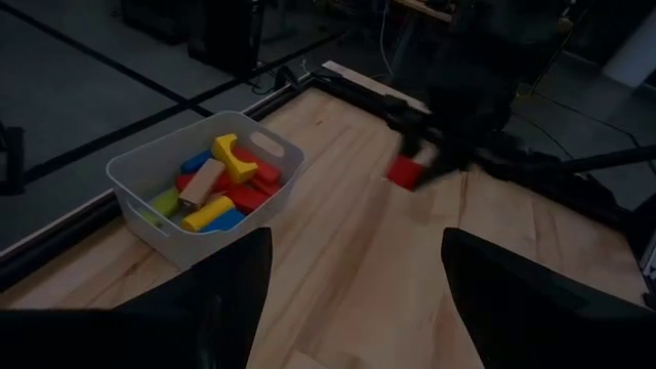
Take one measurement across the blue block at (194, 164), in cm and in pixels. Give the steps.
Actual span: about 4.4 cm
Edges: (182, 171), (211, 155)
Span in pixels = sqrt((211 - 182)^2 + (171 - 155)^2) = 33 px
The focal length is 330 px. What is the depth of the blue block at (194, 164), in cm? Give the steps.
Distance = focal length * actual span / span in pixels = 330 * 4.4 / 33 = 44.0 cm
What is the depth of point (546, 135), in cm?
320.8
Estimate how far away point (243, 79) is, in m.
2.496
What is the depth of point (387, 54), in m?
3.146
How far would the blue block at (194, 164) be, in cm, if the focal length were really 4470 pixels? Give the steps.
Distance = focal length * actual span / span in pixels = 4470 * 4.4 / 33 = 596.0 cm
